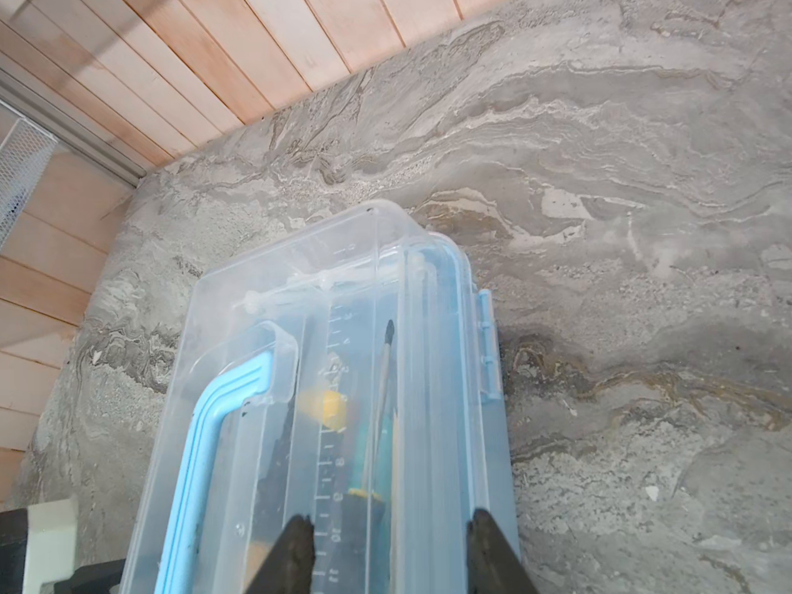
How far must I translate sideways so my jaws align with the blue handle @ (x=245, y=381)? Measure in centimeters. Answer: 4.9 left
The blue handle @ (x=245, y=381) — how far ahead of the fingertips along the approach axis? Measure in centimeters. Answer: 6.5
